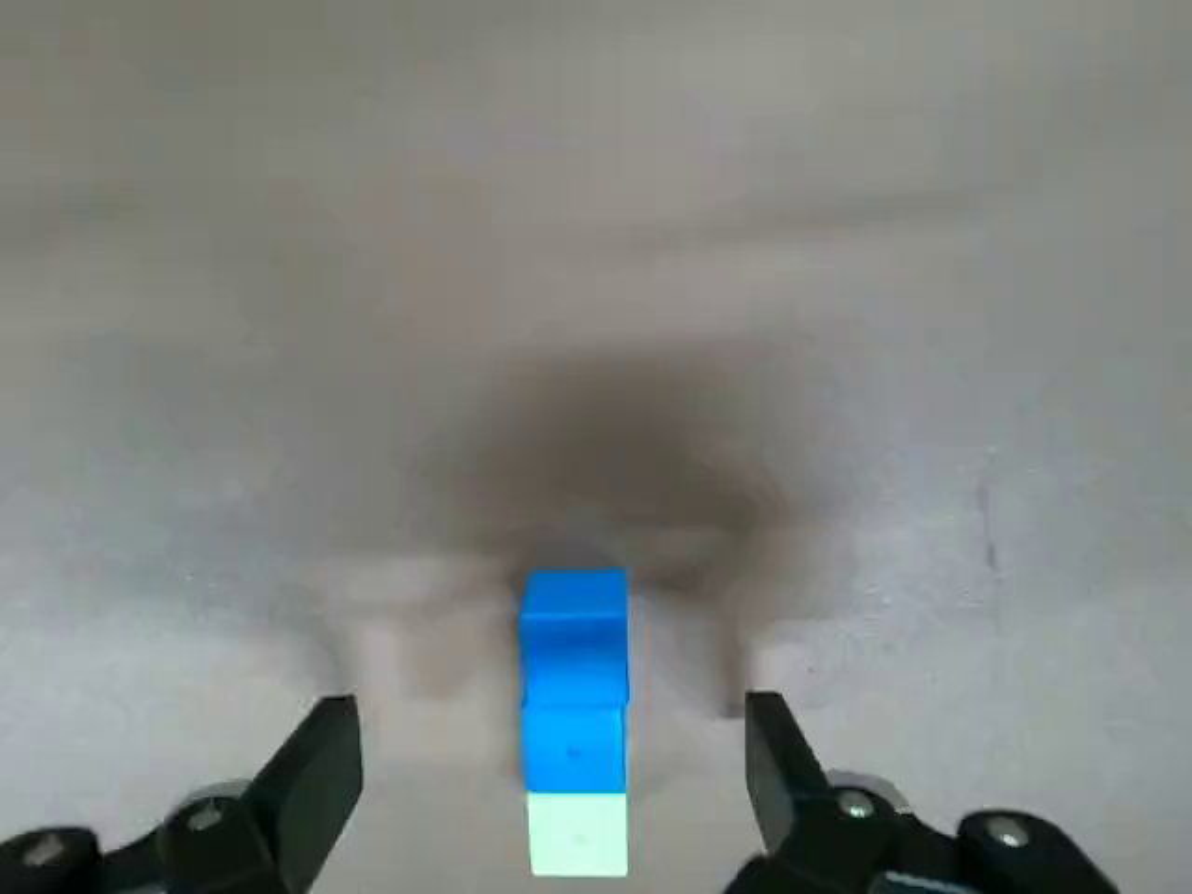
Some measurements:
(1) Range to the pale block?
Solution: 13.7 cm.
(2) Tell me the width of the blue cube in the real world.
Solution: 1.9 cm.
(3) What depth would a depth sensor at the camera report for the blue cube?
Solution: 12.9 cm.
